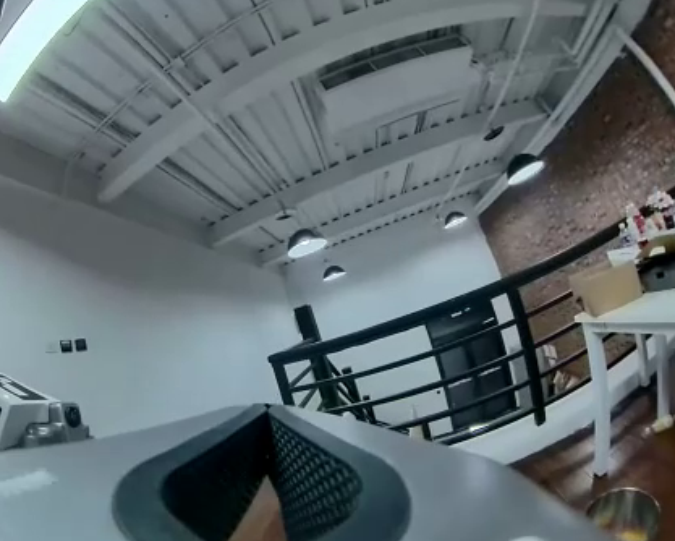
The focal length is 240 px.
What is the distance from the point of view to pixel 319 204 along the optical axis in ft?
14.029

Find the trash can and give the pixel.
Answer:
[622, 514]

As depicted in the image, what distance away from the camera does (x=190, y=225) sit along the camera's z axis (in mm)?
2961

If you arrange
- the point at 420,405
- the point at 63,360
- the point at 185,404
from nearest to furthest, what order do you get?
the point at 63,360
the point at 185,404
the point at 420,405

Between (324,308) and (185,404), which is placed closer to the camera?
(185,404)

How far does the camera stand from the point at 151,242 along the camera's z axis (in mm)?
2146

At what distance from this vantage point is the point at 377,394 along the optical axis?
576.4 cm

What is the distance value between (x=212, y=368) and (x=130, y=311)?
126.9 cm

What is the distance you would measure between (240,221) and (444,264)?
4805 millimetres

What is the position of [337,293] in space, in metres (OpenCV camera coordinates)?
(0.008, 0.578, 6.090)

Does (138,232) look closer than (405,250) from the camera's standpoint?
Yes

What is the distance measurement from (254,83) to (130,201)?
1.832 meters

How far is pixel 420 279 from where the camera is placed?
5953mm

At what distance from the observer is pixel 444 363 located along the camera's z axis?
20.974 ft

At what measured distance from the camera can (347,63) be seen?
6.027 ft

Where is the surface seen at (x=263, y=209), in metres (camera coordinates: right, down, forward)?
(-1.042, -0.889, 3.331)

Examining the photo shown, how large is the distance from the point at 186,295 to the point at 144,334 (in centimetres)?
81.9

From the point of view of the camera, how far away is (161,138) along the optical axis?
142.0 centimetres
